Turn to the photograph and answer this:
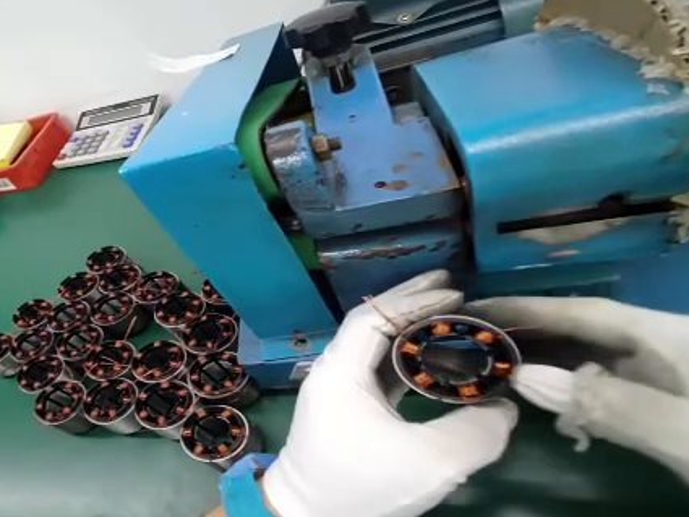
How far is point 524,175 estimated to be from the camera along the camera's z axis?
226 mm

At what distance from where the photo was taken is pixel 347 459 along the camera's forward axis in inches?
8.27

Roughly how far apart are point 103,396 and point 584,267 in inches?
12.52

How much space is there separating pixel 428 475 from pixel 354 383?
0.156ft

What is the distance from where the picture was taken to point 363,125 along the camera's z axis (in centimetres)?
28.1

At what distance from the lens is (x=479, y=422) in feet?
0.70

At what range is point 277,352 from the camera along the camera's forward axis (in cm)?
32.2

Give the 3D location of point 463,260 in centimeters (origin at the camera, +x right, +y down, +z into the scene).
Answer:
(5.3, 0.2, 27.8)

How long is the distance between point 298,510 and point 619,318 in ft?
0.52

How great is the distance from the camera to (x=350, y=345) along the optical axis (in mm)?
223

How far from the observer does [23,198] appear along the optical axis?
0.71 m

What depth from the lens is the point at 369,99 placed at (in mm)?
296

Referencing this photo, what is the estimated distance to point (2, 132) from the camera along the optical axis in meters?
0.73

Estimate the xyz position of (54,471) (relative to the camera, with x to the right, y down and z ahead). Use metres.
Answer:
(-0.212, 0.213, 0.334)

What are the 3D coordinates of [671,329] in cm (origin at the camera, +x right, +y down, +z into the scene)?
(10.6, 3.3, 22.0)
